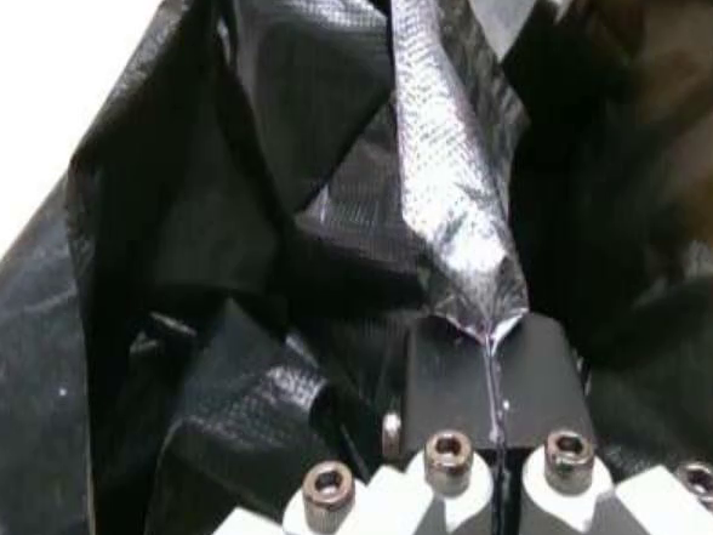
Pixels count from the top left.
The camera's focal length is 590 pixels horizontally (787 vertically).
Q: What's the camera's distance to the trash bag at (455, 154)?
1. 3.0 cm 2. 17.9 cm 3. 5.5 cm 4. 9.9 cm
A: 4.
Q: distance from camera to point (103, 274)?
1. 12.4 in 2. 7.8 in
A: 2.
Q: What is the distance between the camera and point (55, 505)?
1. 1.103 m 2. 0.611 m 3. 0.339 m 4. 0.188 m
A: 4.
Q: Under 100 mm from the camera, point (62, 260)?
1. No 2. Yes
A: 1.
